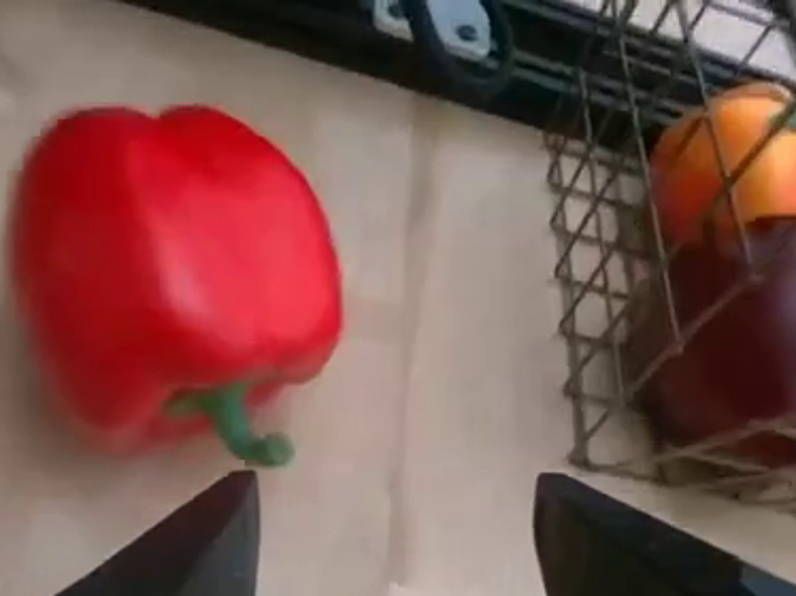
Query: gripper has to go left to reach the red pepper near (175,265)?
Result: yes
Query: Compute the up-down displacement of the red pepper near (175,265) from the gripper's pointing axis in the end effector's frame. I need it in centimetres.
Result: up 3.0 cm
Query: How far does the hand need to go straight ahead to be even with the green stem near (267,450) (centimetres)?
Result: 4.9 cm
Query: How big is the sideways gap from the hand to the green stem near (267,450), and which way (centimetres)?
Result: left 2.6 cm
